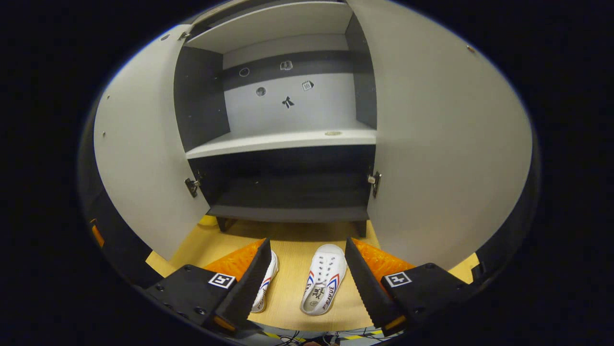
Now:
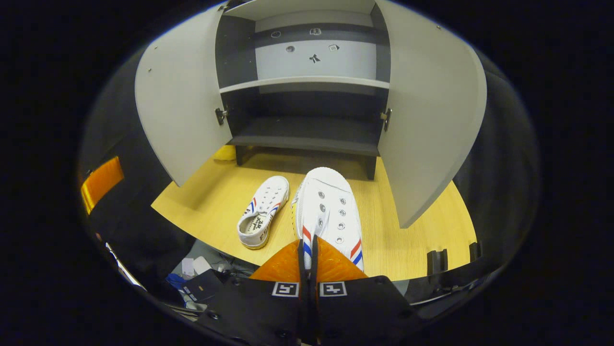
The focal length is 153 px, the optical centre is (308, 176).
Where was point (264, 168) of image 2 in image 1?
[249, 235]
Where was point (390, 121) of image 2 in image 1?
[379, 188]
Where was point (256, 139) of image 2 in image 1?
[234, 209]
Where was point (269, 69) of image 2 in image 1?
[241, 120]
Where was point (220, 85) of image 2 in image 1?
[186, 148]
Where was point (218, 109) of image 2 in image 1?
[188, 180]
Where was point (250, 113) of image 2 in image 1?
[226, 174]
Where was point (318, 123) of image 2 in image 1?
[299, 182]
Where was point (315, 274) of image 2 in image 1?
on the gripper
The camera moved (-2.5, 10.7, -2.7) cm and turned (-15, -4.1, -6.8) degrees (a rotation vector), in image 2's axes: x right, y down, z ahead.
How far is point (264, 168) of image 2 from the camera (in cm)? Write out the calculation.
Same point in image 1: (249, 235)
Lens distortion: too large to triangulate
Estimated depth ≈ 51.3 cm
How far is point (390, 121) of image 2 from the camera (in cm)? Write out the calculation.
Same point in image 1: (379, 188)
Lens distortion: too large to triangulate
Estimated depth ≈ 27.9 cm
